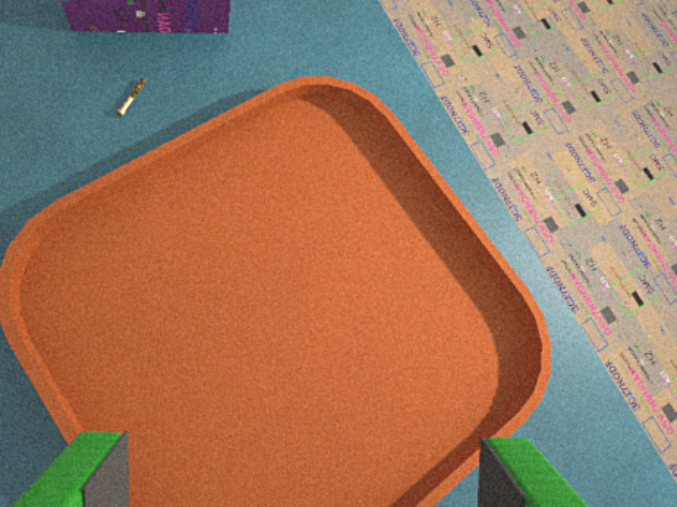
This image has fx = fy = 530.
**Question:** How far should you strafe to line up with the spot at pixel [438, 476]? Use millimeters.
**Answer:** 66 mm to the right

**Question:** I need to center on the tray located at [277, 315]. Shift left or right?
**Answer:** left

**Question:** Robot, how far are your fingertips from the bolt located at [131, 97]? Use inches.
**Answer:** 9.8 in

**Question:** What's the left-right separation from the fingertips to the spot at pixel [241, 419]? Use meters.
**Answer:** 0.031 m to the left

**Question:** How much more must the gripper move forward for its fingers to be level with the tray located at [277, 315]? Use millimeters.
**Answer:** 171 mm

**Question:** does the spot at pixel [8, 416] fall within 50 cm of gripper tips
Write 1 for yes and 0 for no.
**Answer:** 1

